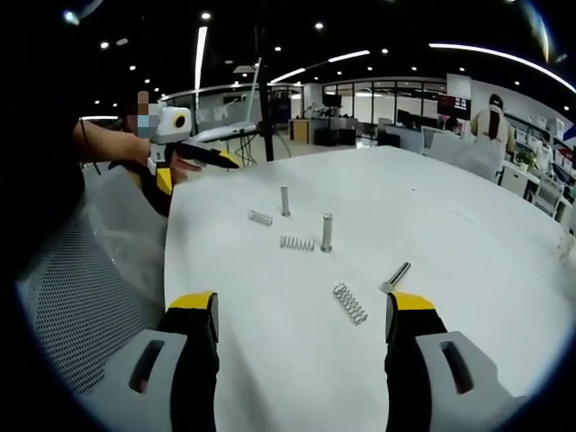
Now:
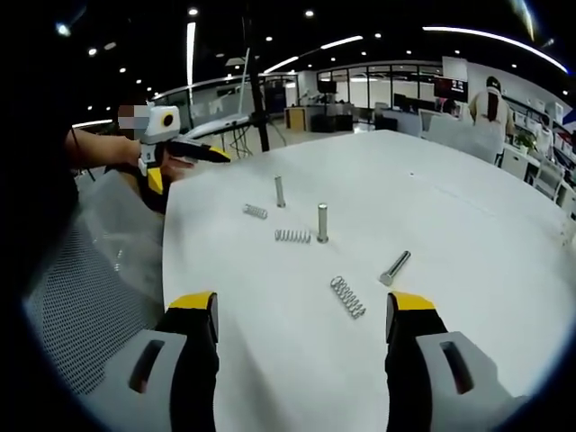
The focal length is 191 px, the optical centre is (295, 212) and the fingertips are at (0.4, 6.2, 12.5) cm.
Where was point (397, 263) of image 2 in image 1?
[398, 274]
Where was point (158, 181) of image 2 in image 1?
[168, 181]
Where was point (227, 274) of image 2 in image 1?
[229, 278]
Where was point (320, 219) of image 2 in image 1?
[325, 228]
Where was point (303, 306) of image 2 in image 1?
[306, 311]
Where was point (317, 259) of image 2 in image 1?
[320, 267]
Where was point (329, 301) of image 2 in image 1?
[331, 307]
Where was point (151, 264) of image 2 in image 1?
[151, 263]
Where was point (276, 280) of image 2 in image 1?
[280, 285]
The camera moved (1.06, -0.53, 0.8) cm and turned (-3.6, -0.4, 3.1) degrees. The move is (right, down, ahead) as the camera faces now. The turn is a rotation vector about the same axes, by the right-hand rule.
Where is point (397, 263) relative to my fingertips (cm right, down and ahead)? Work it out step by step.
Match in image 1: (398, 274)
Lens distortion: too large to triangulate
Estimated depth: about 20.6 cm
Right of the camera: about 12.5 cm
Down from the camera: about 6.3 cm
Offset = (right, down, depth) - fingertips = (12.5, 6.3, 20.6) - (0.4, 6.2, 12.5) = (12.1, 0.1, 8.1) cm
Between the fingers? no
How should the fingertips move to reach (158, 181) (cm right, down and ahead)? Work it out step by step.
Match in image 1: (168, 181)
Lens distortion: too large to triangulate
Estimated depth: about 23.2 cm
Right of the camera: about -20.7 cm
Down from the camera: about -4.7 cm
Offset = (right, down, depth) - fingertips = (-20.7, -4.7, 23.2) - (0.4, 6.2, 12.5) = (-21.1, -10.9, 10.7) cm
Between the fingers? no
